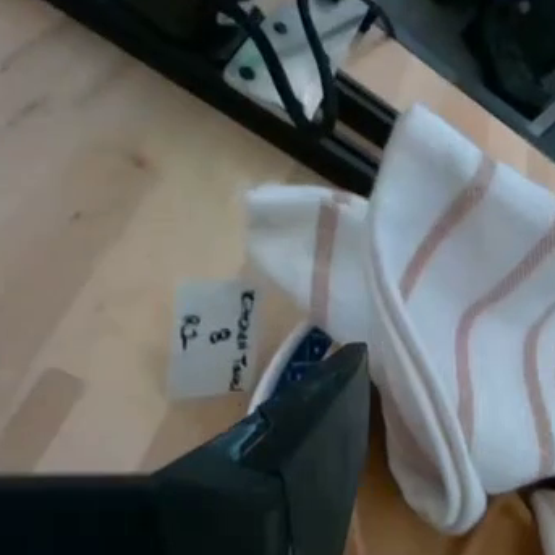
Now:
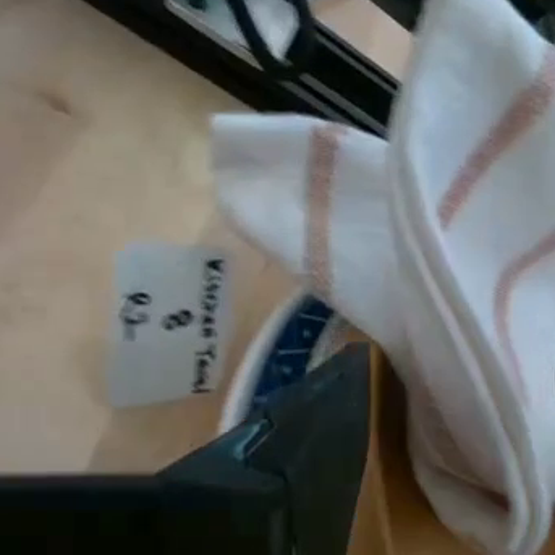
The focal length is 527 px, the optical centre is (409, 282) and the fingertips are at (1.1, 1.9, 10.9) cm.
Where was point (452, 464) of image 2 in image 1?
[413, 460]
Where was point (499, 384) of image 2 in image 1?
[439, 405]
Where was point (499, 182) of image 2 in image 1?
[452, 248]
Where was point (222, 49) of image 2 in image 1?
[265, 111]
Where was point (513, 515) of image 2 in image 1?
[448, 496]
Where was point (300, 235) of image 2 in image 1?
[308, 280]
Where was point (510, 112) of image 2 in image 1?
[455, 203]
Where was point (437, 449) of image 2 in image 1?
[404, 448]
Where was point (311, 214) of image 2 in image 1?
[317, 264]
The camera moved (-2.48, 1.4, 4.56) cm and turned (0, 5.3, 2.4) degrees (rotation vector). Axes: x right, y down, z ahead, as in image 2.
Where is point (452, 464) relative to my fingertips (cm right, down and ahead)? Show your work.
Same point in image 1: (413, 460)
Lens distortion: small
With the camera's turn undone = (413, 460) rotated by (0, -5.3, -2.4) degrees = (372, 461)
Parallax in x = 372 - 452 = -80 px
Pixels from centre = 372 - 409 = -37 px
Depth = (focal length * move right - pixels from centre * move ahead) / parallax = (527 * (-2.48) - (-37) * 4.56) / (-80) = (-1306.96 - (-168.72)) / (-80) = -1138.24 / (-80) = 14.2 cm
Right of the camera = (x - centre x) * depth / focal length = (452 - 409) * 14.2 / 527 = 1.2 cm
Down from the camera = (y - centre y) * depth / focal length = (464 - 282) * 14.2 / 527 = 4.9 cm
Offset = (right, down, depth) - fingertips = (1.2, 4.9, 14.2) - (1.1, 1.9, 10.9) = (0.1, 3.0, 3.3) cm
If I closed now, would that point be between the fingertips? no
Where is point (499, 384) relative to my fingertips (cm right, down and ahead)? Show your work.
Same point in image 1: (439, 405)
Lens distortion: small
With the camera's turn undone = (439, 405) rotated by (0, -5.3, -2.4) degrees = (395, 404)
Parallax in x = 395 - 499 = -104 px
Pixels from centre = 395 - 409 = -14 px
Depth = (focal length * move right - pixels from centre * move ahead) / parallax = (527 * (-2.48) - (-14) * 4.56) / (-104) = (-1306.96 - (-63.84)) / (-104) = -1243.12 / (-104) = 12.0 cm
Right of the camera = (x - centre x) * depth / focal length = (499 - 409) * 12.0 / 527 = 2.0 cm
Down from the camera = (y - centre y) * depth / focal length = (384 - 282) * 12.0 / 527 = 2.3 cm
Offset = (right, down, depth) - fingertips = (2.0, 2.3, 12.0) - (1.1, 1.9, 10.9) = (0.9, 0.4, 1.1) cm
If I closed now, would that point be between the fingertips? maybe
